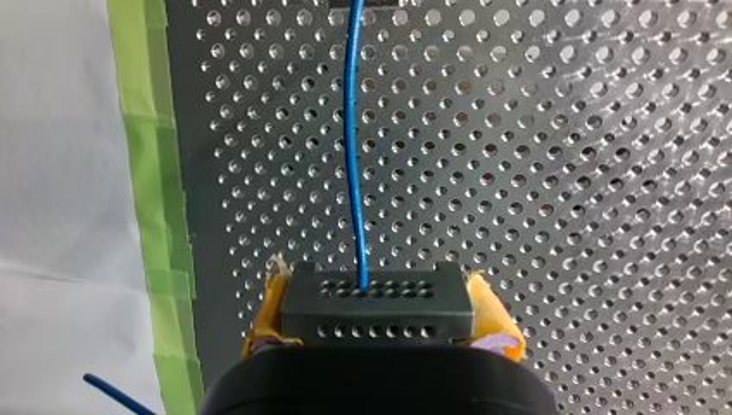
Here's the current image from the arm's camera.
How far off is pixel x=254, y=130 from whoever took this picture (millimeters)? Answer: 360 mm
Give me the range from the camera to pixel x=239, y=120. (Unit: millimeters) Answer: 359 mm
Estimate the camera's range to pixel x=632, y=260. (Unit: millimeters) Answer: 353 mm
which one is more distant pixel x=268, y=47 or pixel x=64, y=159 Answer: pixel x=64, y=159
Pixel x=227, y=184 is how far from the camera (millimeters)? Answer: 382 mm
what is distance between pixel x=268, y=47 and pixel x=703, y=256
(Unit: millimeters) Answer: 315 mm
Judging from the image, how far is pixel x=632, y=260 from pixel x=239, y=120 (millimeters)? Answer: 285 mm
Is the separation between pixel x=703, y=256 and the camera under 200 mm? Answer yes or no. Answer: no
